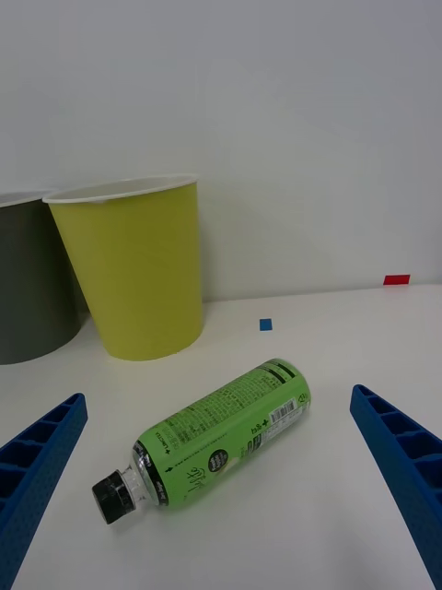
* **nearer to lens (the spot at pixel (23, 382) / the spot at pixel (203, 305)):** spot at pixel (23, 382)
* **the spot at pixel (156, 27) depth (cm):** 49.2
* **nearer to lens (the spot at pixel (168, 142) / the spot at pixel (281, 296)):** spot at pixel (168, 142)
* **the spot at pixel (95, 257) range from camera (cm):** 44.4
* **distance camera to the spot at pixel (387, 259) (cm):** 63.2
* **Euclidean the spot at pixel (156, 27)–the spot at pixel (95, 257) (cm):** 33.3
